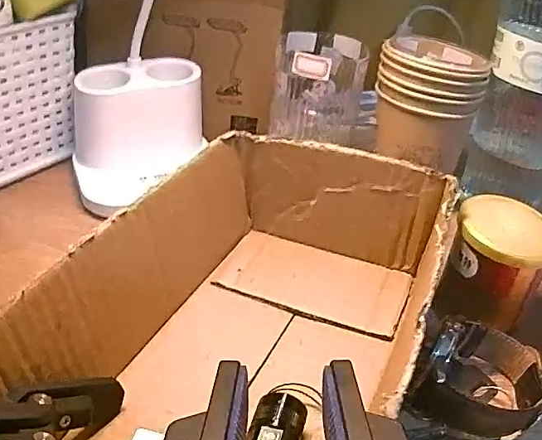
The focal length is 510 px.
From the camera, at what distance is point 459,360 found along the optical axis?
0.24m

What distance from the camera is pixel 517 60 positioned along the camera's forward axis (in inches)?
11.17

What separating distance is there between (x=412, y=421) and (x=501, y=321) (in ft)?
0.25

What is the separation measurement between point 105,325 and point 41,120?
0.664 ft

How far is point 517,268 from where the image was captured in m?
0.23

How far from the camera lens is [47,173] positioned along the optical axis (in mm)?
360

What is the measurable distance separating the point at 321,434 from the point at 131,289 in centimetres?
10.5

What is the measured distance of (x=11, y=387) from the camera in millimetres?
162

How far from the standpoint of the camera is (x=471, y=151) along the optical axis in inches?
13.58

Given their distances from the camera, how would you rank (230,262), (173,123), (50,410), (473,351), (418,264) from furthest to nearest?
(173,123) > (230,262) > (418,264) > (473,351) > (50,410)

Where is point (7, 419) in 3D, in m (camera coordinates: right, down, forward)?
(-0.083, 0.061, 0.135)

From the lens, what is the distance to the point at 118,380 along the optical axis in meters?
0.22

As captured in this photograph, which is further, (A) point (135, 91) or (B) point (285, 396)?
(A) point (135, 91)

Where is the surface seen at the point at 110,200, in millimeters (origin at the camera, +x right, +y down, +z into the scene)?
(-103, -13, 317)

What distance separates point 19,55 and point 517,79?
32.5 cm

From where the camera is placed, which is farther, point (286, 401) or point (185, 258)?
point (185, 258)

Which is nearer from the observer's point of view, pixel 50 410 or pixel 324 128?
pixel 50 410

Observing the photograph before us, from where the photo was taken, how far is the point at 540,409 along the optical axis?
0.638ft

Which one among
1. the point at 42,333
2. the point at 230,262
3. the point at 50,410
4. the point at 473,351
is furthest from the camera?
the point at 230,262

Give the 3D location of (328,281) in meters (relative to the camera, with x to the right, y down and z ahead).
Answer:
(0.032, 0.034, 0.281)

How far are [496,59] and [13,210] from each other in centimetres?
33.7

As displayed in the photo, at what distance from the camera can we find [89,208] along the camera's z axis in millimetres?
321

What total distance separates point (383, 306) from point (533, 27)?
0.19 m
